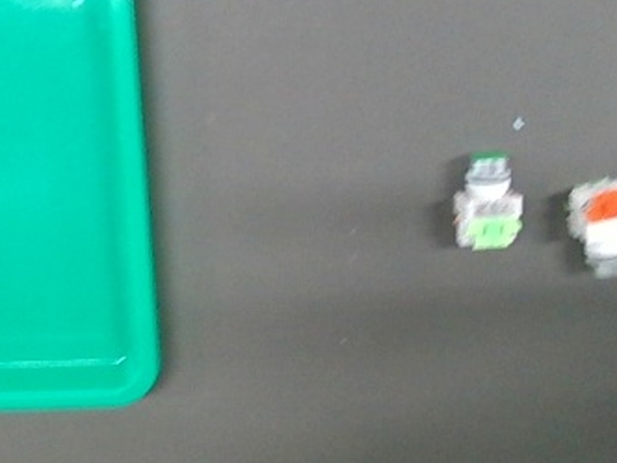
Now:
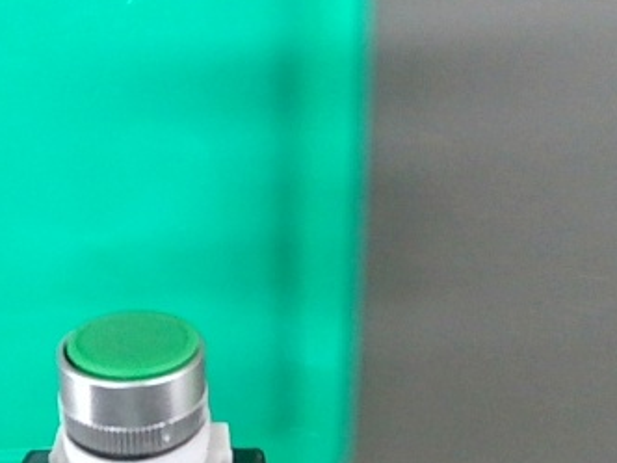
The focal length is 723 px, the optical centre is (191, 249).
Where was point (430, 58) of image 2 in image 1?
[196, 58]
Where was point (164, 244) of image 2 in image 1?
[18, 197]
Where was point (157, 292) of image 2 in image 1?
[15, 235]
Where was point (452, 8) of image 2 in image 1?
[207, 22]
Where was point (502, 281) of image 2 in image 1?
[276, 231]
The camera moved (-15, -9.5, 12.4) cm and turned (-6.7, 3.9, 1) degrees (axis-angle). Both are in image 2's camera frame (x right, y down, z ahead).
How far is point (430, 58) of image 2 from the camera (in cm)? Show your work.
Same point in image 1: (196, 58)
Lens distortion: small
Corrected for the turn = (196, 58) rotated by (6.7, -3.9, -1) degrees = (142, -36)
Disparity in x = 142 - 430 = -288 px
Pixels from centre = 142 - 191 = -49 px
Depth = (focal length * move right - pixels from centre * move ahead) / disparity = (723 * (-15) - (-49) * 12.4) / (-288) = (-10845 - (-607.6)) / (-288) = -10237.4 / (-288) = 35.5 cm
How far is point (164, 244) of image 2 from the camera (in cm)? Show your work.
Same point in image 1: (18, 197)
Lens distortion: small
Corrected for the turn = (18, 197) rotated by (6.7, -3.9, -1) degrees = (-40, 113)
Disparity in x = -40 - 164 = -204 px
Pixels from centre = -40 - 191 = -231 px
Depth = (focal length * move right - pixels from centre * move ahead) / disparity = (723 * (-15) - (-231) * 12.4) / (-204) = (-10845 - (-2864.4)) / (-204) = -7980.6 / (-204) = 39.1 cm
